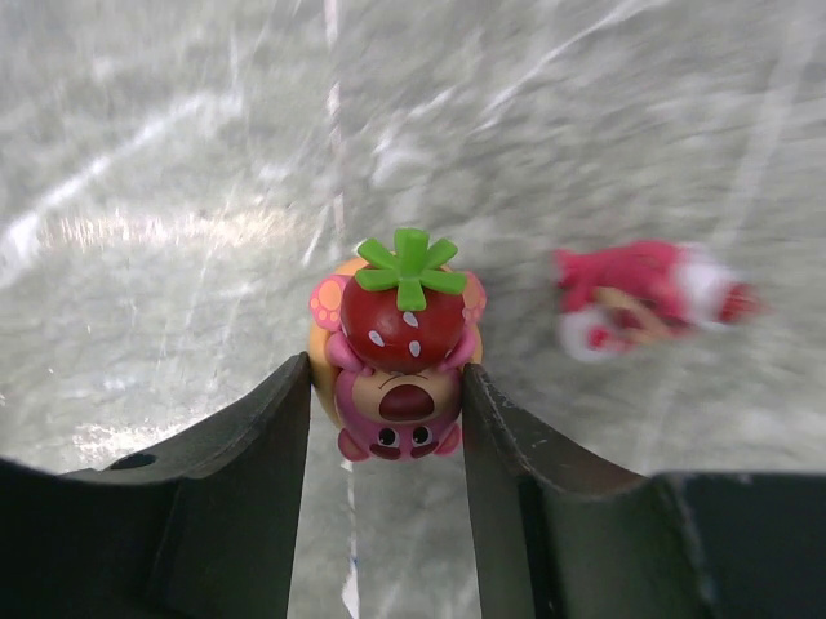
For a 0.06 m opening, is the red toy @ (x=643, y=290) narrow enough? Yes.
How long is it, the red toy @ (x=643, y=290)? ~0.060 m.
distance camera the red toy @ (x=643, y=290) ~0.156 m.
